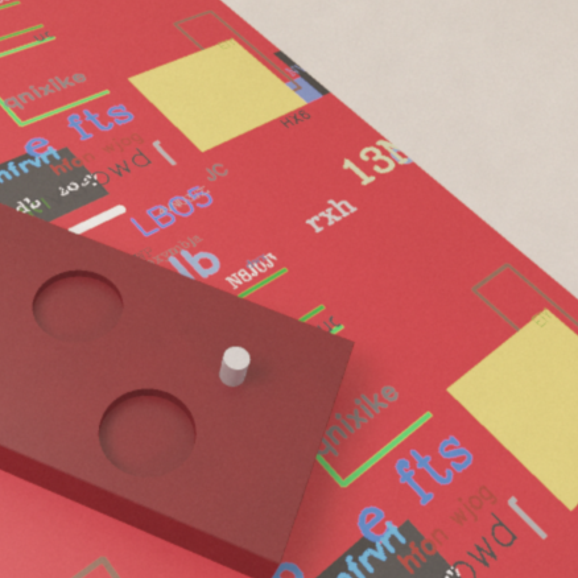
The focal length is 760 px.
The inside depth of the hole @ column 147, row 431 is 6 mm.
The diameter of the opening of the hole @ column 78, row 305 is 41 mm.
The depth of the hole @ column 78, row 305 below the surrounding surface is 5 mm.
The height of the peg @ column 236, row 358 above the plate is 15 mm.
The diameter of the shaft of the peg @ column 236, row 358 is 11 mm.
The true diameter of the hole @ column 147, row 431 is 41 mm.
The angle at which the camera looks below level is 51°.
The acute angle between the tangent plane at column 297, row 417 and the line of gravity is 90°.
